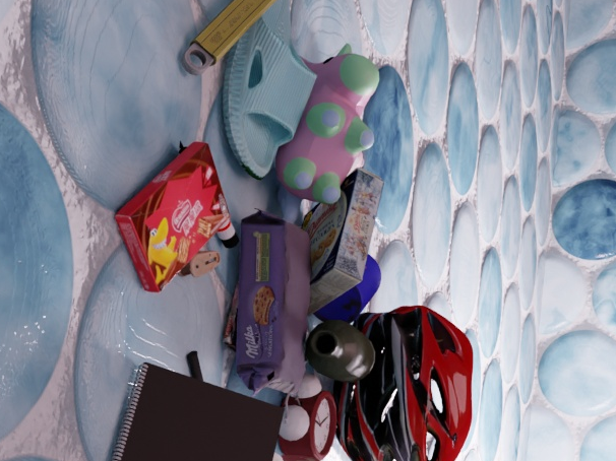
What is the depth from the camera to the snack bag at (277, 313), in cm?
105.5
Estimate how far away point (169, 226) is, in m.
0.888
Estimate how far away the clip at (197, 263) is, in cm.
95.7
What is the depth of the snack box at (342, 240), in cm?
114.3
